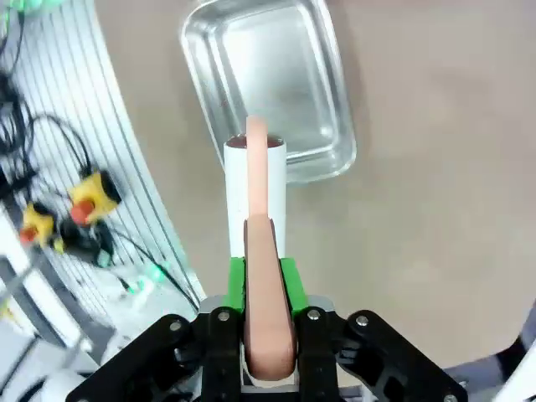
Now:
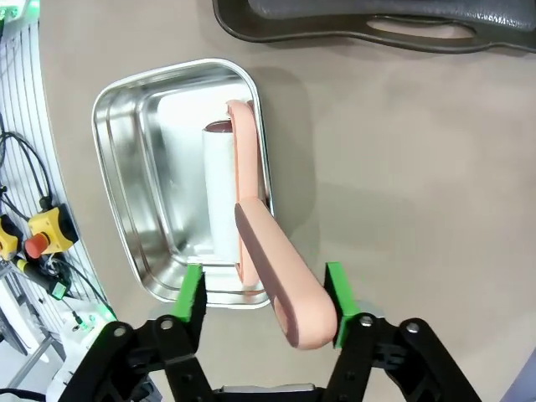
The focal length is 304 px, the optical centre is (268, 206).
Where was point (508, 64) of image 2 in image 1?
out of view
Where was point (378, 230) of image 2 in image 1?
[412, 109]
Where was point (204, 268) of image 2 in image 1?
[278, 162]
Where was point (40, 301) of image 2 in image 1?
[79, 283]
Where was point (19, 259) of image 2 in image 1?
[55, 241]
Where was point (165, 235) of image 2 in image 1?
hidden
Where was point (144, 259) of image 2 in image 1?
hidden
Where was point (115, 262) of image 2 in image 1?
[185, 184]
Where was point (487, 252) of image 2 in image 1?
[496, 124]
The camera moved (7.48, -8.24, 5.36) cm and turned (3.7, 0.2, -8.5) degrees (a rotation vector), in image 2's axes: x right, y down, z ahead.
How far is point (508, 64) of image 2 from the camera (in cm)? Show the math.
Match in image 1: out of view, so can't triangulate
Depth by eye ≈ 17.0 cm
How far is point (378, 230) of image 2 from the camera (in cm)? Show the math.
Match in image 1: (412, 109)
Lens distortion: too large to triangulate
Depth by eye ≈ 24.7 cm
